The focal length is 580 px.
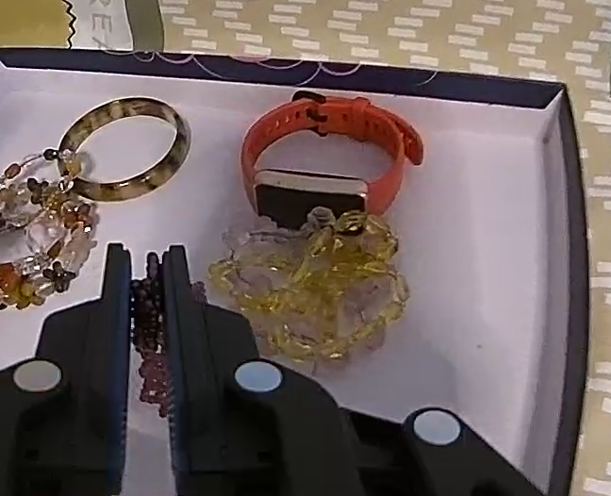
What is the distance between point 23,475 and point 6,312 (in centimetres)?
16.6

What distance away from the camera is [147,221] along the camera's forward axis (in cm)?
23.4

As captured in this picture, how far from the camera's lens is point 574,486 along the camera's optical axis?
0.531ft

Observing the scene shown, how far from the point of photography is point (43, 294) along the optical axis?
0.699 ft

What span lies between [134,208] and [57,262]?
42 mm

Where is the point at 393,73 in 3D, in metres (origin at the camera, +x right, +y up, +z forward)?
(0.039, 0.071, 0.235)

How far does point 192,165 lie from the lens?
0.818 ft

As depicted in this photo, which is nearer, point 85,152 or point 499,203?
point 499,203

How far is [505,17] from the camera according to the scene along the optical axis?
0.926ft

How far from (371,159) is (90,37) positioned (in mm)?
223

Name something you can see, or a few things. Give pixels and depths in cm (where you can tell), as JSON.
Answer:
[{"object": "multicolour bead strand", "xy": [15, 256]}, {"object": "purple lattice bead bracelet", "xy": [149, 332]}, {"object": "tortoiseshell bangle", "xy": [128, 148]}, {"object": "yellow crystal bracelet", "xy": [312, 294]}, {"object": "orange-strapped watch", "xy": [326, 139], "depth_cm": 25.1}]

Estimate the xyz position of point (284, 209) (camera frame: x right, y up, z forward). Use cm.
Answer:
(-0.8, 1.4, 21.4)

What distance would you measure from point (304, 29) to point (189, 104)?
0.304ft

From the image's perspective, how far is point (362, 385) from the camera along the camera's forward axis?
18.9 centimetres

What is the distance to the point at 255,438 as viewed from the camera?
0.082m

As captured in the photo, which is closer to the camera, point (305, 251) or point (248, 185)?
point (305, 251)

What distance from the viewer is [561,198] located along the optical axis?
0.209 meters

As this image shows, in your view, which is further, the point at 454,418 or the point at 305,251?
the point at 305,251
